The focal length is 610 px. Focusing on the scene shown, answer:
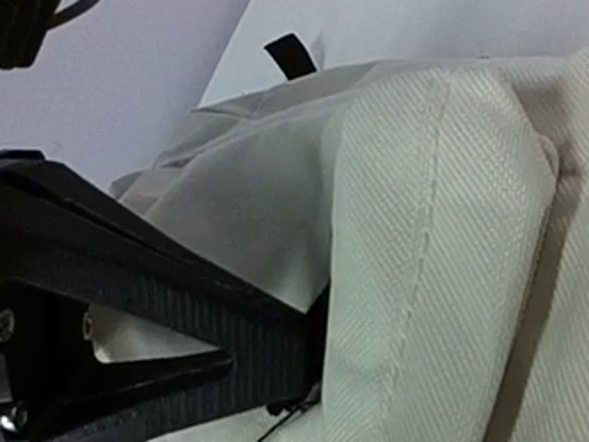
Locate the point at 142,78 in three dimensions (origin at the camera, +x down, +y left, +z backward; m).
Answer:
(-0.146, 0.156, -0.605)

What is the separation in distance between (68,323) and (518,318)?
9.9 centimetres

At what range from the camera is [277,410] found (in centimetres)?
12.6

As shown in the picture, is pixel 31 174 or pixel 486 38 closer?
pixel 31 174

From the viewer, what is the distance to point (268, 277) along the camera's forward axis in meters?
0.152

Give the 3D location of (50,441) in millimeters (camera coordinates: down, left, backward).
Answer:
(45, 53, -118)

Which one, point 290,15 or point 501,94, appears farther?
point 290,15

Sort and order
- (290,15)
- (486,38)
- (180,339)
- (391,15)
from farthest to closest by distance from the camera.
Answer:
(290,15) > (391,15) > (486,38) > (180,339)

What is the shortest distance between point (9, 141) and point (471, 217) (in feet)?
1.807

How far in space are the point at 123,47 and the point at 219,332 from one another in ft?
1.762

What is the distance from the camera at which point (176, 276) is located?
0.119 m

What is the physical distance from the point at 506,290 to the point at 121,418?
0.269 ft

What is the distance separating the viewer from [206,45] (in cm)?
63.3

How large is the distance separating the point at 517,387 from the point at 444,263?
0.073 feet

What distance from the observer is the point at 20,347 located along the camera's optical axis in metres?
0.119

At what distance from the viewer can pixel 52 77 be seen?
55.9 cm

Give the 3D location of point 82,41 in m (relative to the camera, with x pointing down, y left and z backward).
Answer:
(-0.179, 0.212, -0.570)

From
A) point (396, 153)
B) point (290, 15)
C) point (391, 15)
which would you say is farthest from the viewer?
point (290, 15)

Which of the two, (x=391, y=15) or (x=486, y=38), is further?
(x=391, y=15)

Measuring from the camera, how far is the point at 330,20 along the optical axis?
1.584 feet

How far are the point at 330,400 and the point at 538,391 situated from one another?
0.126 feet

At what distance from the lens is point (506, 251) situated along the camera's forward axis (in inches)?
3.40

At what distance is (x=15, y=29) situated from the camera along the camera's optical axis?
12.0 centimetres
